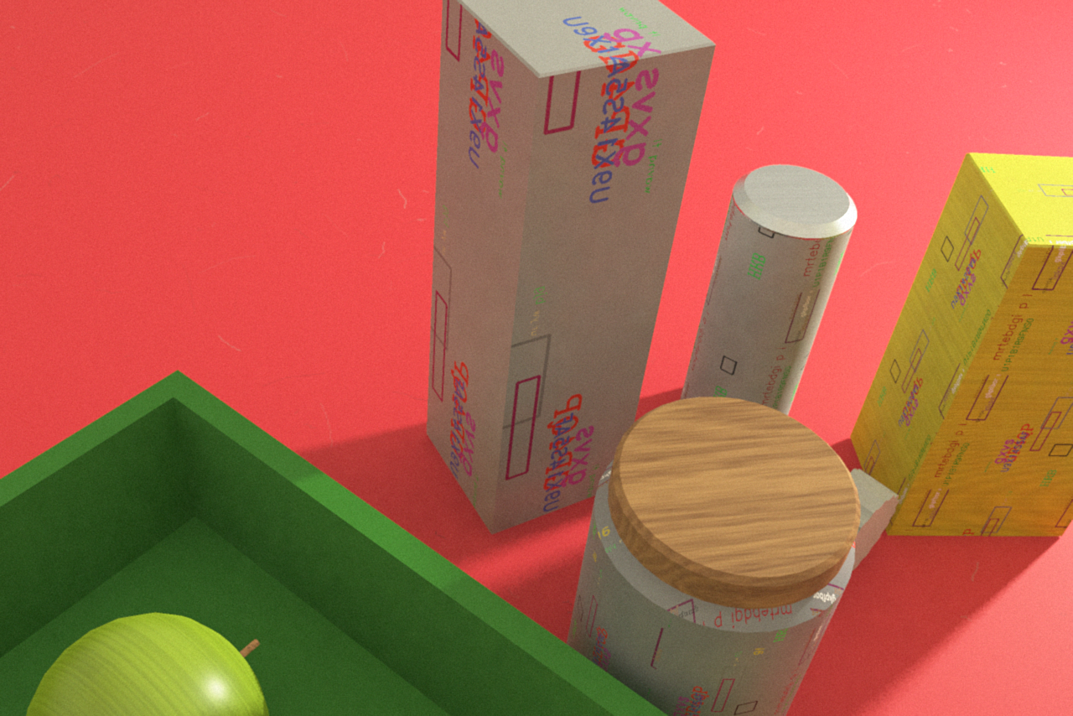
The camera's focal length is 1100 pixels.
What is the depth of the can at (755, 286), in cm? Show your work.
True size ≈ 5.1 cm
Opposite edges: (711, 275), (825, 304)
Size in pixels = √((825 - 711)² + (304 - 275)²) = 118 px
Distance from the camera = focal length × true size / size in pixels = 1100 × 5.1 / 118 = 47.5 cm
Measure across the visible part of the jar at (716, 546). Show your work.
True size ≈ 10.5 cm
Opposite edges: (645, 699), (779, 412)
Size in pixels = √((779 - 645)² + (699 - 412)²) = 317 px
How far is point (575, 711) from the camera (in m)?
0.355
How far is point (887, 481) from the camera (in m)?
0.506
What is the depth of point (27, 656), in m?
0.417
